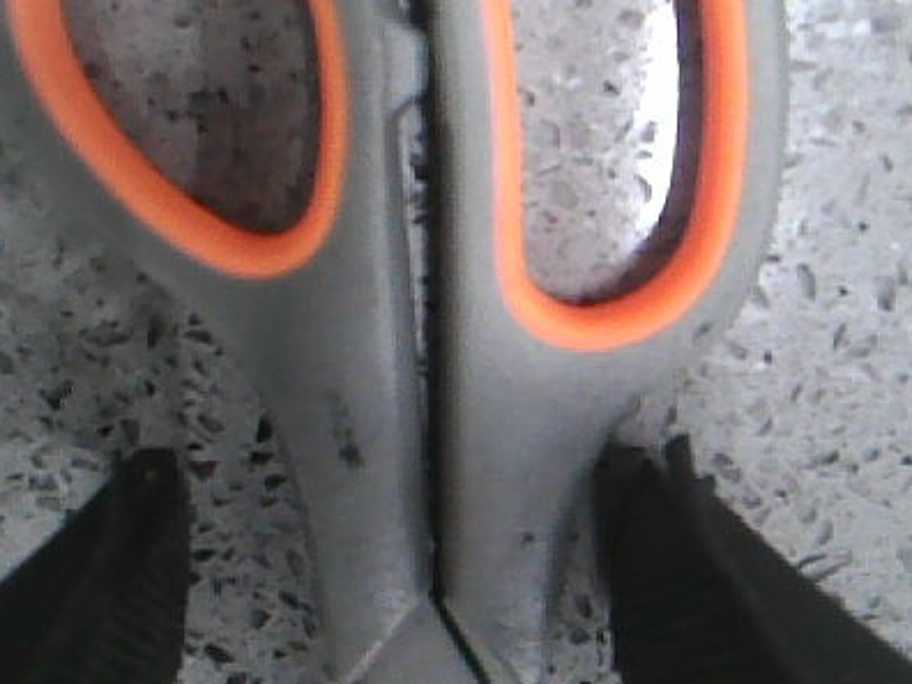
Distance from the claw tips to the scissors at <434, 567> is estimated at 0.7 cm.
